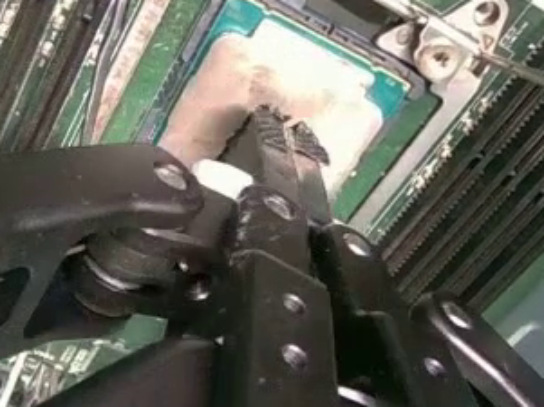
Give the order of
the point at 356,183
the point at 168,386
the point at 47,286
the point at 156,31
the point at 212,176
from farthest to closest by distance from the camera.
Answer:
the point at 356,183, the point at 156,31, the point at 212,176, the point at 47,286, the point at 168,386

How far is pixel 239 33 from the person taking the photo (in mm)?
150

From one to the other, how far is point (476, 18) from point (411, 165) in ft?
0.124

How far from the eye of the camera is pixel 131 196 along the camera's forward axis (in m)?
0.101

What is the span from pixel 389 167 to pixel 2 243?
115 millimetres

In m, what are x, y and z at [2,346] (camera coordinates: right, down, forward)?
(-0.036, 0.019, 0.094)

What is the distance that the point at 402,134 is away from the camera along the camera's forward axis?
0.173 m

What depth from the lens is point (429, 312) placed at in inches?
4.72

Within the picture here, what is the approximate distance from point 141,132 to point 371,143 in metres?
0.053

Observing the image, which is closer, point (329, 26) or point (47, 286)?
point (47, 286)

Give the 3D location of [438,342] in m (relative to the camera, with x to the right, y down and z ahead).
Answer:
(0.024, 0.020, 0.106)

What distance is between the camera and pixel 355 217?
185 mm

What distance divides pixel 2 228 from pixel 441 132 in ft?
0.389

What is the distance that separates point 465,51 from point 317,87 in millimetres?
33

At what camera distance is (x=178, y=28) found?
0.155 metres

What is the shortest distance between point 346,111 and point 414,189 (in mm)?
34

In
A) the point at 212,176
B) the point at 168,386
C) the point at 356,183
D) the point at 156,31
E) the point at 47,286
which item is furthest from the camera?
the point at 356,183

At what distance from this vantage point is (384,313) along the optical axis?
0.105m

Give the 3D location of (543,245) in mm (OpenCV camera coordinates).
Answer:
(71, 11, 194)

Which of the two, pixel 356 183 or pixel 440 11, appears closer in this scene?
pixel 440 11

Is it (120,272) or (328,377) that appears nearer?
(328,377)

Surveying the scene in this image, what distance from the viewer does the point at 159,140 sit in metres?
0.163

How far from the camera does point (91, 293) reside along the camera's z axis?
10.5cm
